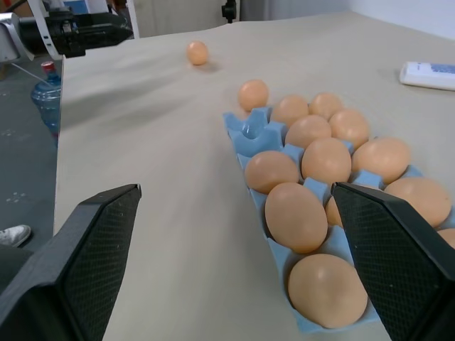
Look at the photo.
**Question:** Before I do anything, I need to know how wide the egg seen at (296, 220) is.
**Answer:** 41 mm

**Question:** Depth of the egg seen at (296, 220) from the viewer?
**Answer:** 197 mm

